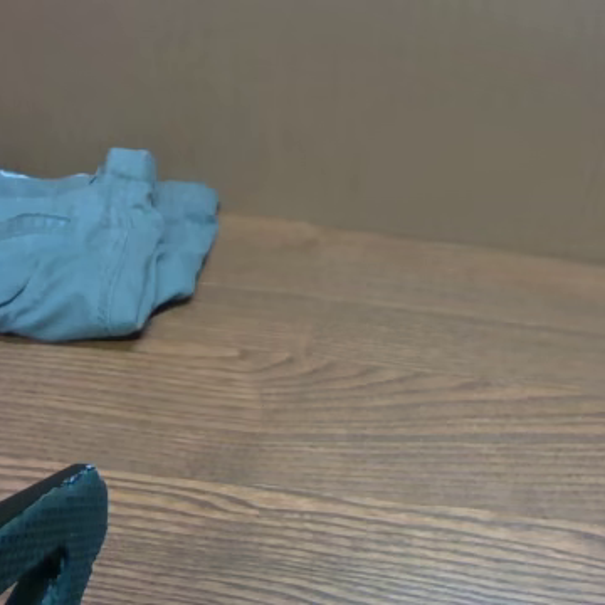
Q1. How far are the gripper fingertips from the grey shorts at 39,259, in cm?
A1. 40.4cm

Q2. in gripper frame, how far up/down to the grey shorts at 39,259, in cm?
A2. down by 7.7cm

